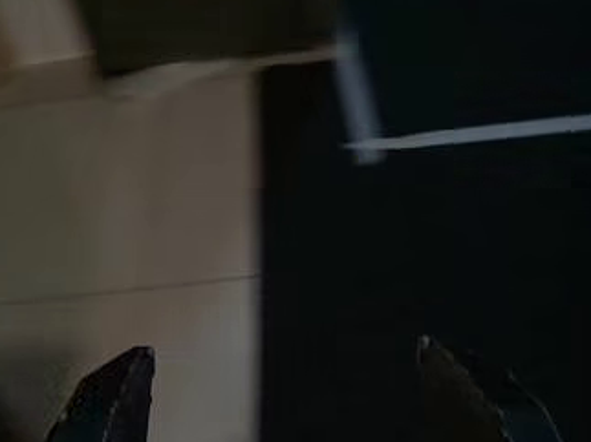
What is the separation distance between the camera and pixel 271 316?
1.03m

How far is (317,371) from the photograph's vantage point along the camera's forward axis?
963 millimetres

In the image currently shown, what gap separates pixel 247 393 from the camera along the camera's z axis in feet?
3.12

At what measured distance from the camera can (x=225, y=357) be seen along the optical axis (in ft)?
3.25

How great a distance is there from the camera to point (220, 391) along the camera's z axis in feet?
3.13
